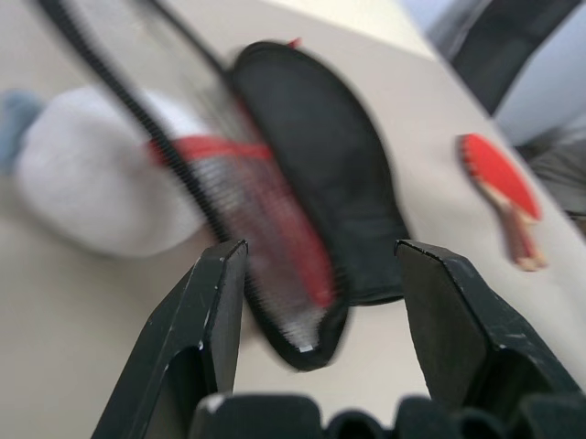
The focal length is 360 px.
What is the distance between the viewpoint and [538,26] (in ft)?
2.96

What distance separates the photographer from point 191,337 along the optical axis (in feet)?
0.20

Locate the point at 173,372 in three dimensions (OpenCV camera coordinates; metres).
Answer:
(-0.020, 0.025, 0.059)

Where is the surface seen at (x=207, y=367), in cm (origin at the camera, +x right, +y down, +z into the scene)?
(-1.5, 2.5, 6.2)

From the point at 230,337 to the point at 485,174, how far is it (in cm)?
46.6

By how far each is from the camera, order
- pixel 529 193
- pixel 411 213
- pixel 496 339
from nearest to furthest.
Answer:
pixel 496 339 < pixel 411 213 < pixel 529 193

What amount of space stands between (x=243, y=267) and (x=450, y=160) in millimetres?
425

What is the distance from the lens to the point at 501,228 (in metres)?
0.43

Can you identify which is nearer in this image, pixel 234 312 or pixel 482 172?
pixel 234 312

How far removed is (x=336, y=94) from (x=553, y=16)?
874 millimetres

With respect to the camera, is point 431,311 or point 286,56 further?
point 286,56

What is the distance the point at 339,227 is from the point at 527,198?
35.8cm

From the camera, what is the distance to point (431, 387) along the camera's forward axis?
80mm

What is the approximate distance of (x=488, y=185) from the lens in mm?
444

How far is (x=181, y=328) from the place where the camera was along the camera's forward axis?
63 mm

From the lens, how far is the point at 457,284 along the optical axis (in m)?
0.07

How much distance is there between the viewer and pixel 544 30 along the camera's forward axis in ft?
2.99

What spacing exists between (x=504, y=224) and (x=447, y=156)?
108mm

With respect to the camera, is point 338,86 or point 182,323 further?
point 338,86

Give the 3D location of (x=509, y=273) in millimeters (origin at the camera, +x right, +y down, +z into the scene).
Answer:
(232, 56, 383)

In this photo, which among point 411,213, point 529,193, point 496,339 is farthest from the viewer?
point 529,193

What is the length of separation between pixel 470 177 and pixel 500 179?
0.05m

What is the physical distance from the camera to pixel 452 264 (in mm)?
77
